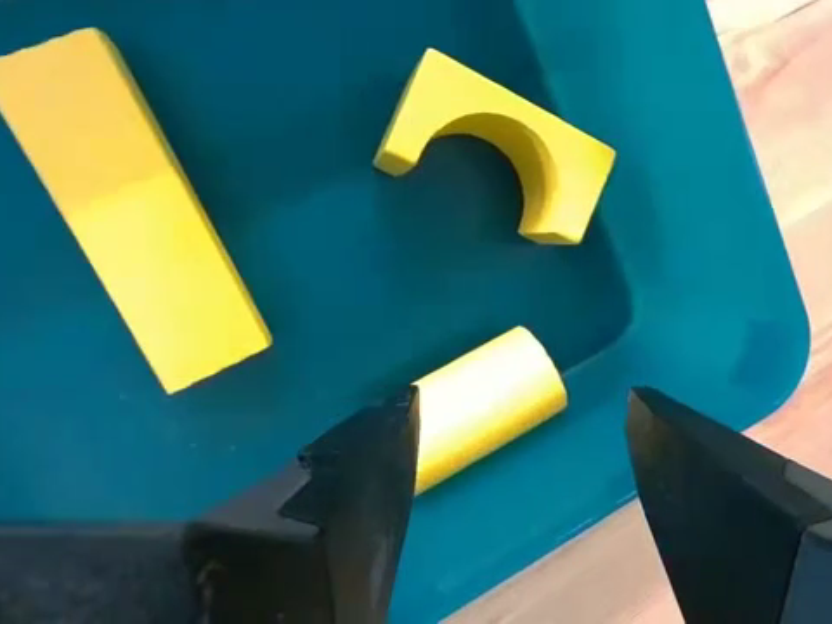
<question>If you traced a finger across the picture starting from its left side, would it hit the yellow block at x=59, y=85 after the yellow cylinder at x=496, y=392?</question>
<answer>no</answer>
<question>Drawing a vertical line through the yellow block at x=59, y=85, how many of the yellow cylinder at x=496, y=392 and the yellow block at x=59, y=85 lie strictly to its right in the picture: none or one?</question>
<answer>one</answer>
